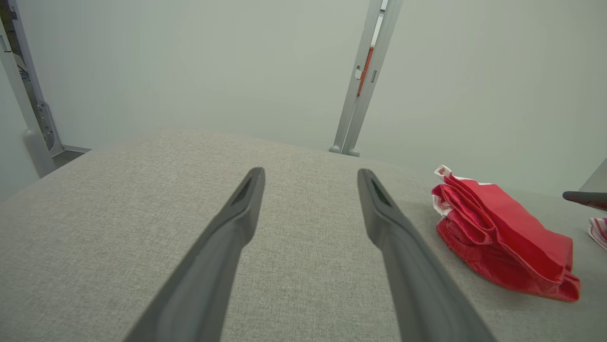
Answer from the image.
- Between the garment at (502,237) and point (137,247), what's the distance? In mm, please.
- It's about 356 mm.
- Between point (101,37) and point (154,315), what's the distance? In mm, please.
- It's about 918 mm.
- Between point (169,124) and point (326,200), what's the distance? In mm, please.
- It's about 699 mm.
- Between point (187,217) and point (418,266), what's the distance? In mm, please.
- It's about 252 mm.
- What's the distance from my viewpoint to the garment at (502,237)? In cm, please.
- Approximately 22.2 cm.
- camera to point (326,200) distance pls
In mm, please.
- Around 317 mm.
